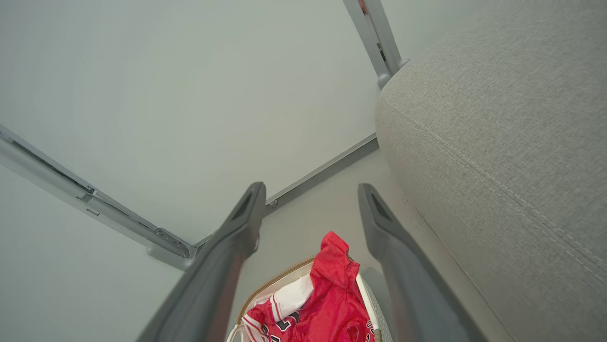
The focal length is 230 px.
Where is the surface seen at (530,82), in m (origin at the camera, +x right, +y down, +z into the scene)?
(0.220, -0.103, 0.213)

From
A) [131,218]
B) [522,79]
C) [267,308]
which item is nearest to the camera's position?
[522,79]

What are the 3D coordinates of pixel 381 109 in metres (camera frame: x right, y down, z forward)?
(0.139, -0.143, 0.415)

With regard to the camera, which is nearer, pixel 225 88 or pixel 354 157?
pixel 225 88

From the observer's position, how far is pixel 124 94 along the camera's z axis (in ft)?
2.027

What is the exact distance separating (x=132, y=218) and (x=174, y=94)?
20.32 inches

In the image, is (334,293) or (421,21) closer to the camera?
(334,293)

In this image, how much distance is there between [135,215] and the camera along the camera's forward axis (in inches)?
34.01

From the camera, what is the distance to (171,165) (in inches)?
30.19

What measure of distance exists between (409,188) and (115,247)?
0.863 meters

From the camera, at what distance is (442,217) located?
296mm

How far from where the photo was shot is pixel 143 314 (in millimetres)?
680

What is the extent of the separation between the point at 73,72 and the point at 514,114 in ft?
2.967

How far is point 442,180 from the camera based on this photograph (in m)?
0.270

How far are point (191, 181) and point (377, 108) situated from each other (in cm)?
66.8

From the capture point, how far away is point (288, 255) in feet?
2.486

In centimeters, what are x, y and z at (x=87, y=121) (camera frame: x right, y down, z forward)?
(-63.7, -19.5, 64.5)

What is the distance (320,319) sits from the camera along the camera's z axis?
459 millimetres

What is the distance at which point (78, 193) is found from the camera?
27.58 inches

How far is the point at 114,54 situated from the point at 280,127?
0.465m

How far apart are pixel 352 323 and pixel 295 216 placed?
49.5 centimetres

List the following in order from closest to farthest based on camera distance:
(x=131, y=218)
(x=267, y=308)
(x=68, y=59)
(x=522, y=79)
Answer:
(x=522, y=79)
(x=267, y=308)
(x=68, y=59)
(x=131, y=218)
